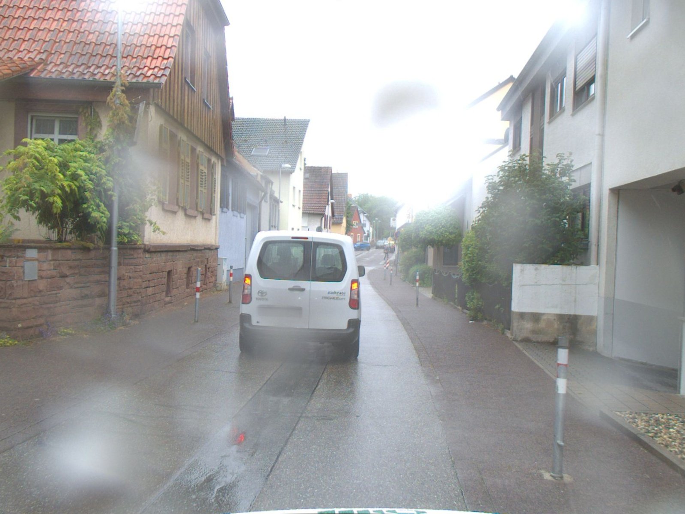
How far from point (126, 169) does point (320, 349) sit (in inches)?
185

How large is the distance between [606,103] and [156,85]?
324 inches

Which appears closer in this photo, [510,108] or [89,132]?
[89,132]

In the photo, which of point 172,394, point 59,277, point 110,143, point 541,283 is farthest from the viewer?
point 541,283

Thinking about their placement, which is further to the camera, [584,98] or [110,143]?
[584,98]

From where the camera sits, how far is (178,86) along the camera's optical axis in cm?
1500

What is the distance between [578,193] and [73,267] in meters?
10.3

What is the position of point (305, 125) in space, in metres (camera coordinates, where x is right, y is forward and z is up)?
(-2.86, 53.64, 9.73)

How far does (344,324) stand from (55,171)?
482cm

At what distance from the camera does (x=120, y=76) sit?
37.9 feet

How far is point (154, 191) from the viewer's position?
45.0 feet

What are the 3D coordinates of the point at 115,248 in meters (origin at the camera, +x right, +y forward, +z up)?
(-3.83, 11.64, 0.14)

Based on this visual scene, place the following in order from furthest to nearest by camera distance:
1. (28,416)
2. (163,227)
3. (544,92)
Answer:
(544,92) > (163,227) > (28,416)

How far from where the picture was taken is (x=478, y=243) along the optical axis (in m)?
15.9

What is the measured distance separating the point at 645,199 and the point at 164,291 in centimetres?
957

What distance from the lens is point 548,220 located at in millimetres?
12652

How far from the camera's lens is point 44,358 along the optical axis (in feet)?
28.7

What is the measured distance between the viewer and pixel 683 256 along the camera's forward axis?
476 inches

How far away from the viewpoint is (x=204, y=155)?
18.4 meters

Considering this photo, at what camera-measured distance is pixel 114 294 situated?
11.6 meters

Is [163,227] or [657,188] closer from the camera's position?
[657,188]

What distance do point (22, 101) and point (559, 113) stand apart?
38.3 ft

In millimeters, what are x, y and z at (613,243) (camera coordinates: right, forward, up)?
(4770, 12201, 231)
